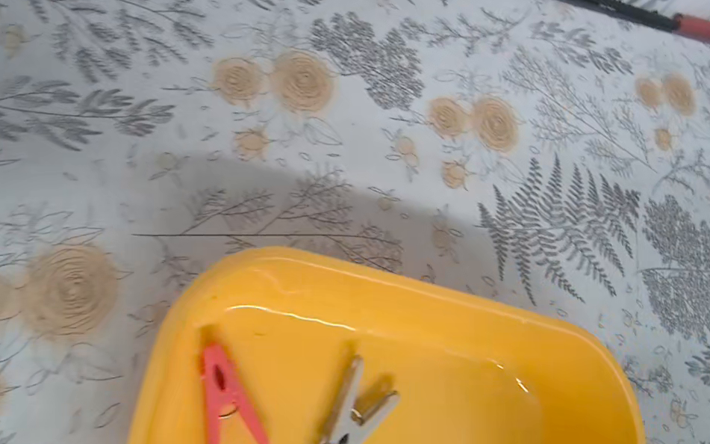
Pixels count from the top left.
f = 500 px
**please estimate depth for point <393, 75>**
~34.0 cm.

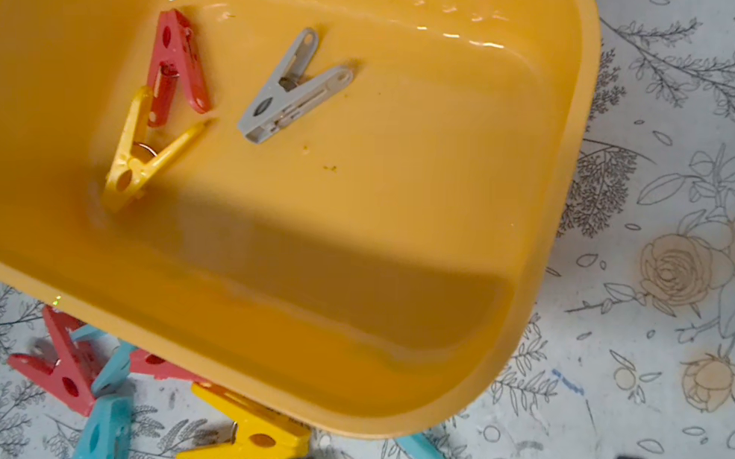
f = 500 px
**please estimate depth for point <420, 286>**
~21.5 cm.

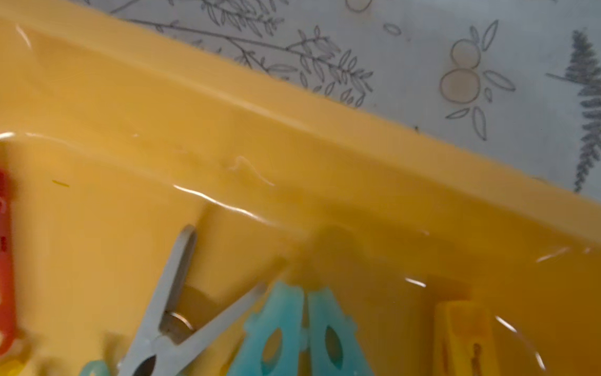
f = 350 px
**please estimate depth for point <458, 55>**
~12.7 cm.

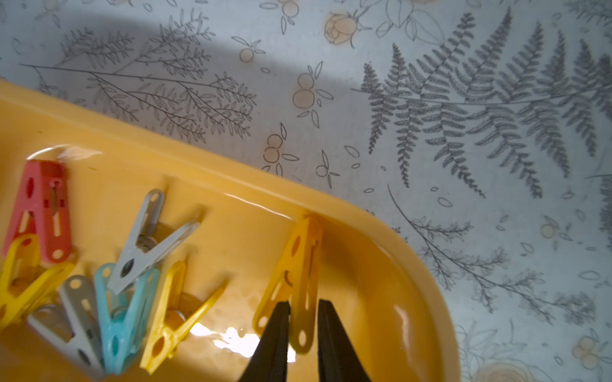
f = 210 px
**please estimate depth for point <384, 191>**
~12.6 cm.

